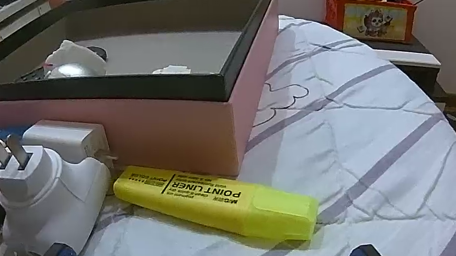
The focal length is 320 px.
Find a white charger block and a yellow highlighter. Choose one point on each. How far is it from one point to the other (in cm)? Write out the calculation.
White charger block: pixel (52, 200), depth: about 12.9 cm
Yellow highlighter: pixel (249, 209), depth: about 13.6 cm
Gap in the image plane: about 8.6 cm
Depth gap = 13.6 - 12.9 = 0.7 cm
Total distance = sqrt(gap in the image plane^2 + depth gap^2) = sqrt(8.6^2 + 0.7^2) = 8.6 cm
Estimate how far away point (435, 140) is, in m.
0.168
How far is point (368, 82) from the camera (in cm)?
22.6
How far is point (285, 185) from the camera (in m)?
0.161
